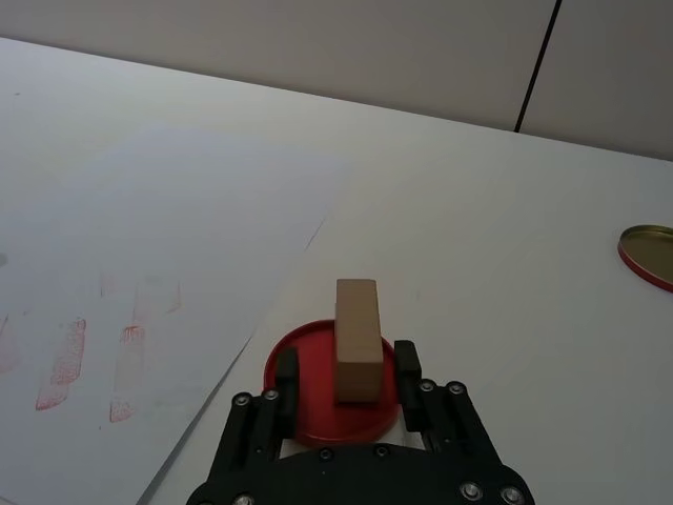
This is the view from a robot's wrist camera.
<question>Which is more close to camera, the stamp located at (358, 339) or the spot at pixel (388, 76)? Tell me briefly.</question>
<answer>The nearer one is the stamp located at (358, 339).</answer>
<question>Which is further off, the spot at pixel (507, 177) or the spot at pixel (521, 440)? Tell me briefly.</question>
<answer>The spot at pixel (507, 177) is further.</answer>
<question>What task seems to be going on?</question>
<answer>Stamping red ink onto paper</answer>
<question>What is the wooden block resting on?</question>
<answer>The round red dish</answer>
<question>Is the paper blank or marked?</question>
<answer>The paper is marked with several faint red smudges.</answer>
